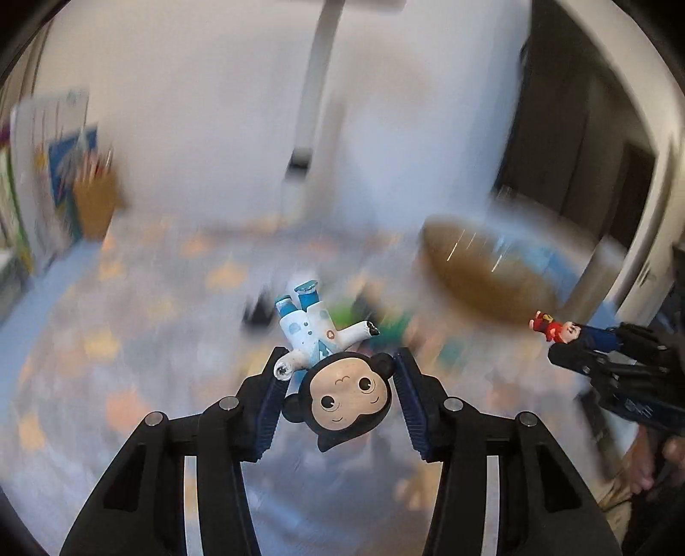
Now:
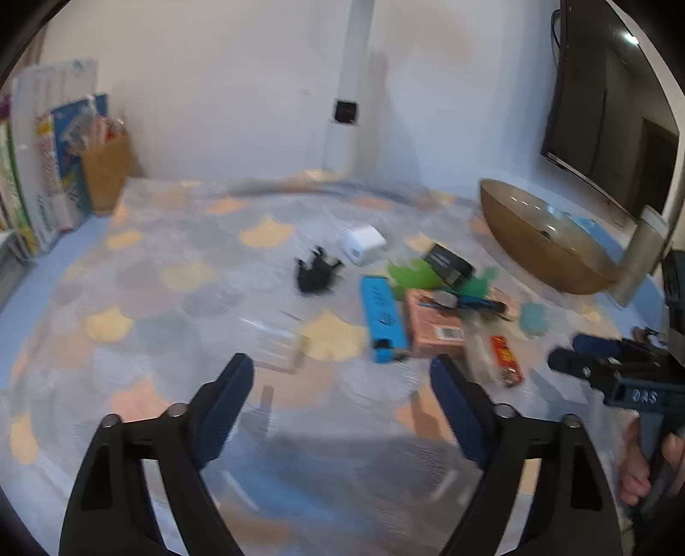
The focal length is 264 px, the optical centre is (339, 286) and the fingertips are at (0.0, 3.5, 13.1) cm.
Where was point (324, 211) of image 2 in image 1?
[275, 256]
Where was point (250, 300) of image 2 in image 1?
[210, 332]
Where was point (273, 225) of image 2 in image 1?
[232, 267]
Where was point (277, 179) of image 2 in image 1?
[238, 226]
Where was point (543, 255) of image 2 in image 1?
[485, 289]
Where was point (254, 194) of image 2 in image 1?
[220, 236]
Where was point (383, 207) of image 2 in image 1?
[328, 252]
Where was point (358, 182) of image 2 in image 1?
[309, 227]
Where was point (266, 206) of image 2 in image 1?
[228, 250]
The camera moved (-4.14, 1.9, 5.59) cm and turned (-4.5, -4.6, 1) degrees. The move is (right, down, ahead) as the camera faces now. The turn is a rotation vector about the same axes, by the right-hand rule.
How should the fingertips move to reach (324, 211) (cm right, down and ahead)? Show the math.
In image 1: (275, 256)
Lens distortion: small
Without the rotation = (275, 256) rotated by (4.5, 4.6, -1) degrees = (296, 236)
Parallax in x = 296 − 324 = -28 px
Pixels from centre = 296 − 339 = -43 px
Depth = (focal length × move right − pixels from centre × move ahead) / parallax = (264 × (-4.14) − (-43) × 5.59) / (-28) = (-1092.96 − (-240.37)) / (-28) = -852.59 / (-28) = 30.4 cm
Right of the camera ≈ -1.7 cm
Down from the camera ≈ -8.8 cm
Offset = (right, down, depth) − fingertips = (-1.7, -8.8, 30.4) − (0.0, 3.5, 13.1) = (-1.7, -12.3, 17.3) cm
Between the fingers? no
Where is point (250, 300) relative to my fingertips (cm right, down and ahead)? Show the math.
In image 1: (210, 332)
Lens distortion: too large to triangulate
Estimated depth ≈ 20.1 cm
Right of the camera ≈ -7.1 cm
Down from the camera ≈ 1.1 cm
Offset = (right, down, depth) − fingertips = (-7.1, 1.1, 20.1) − (0.0, 3.5, 13.1) = (-7.1, -2.4, 7.0) cm
Between the fingers? no
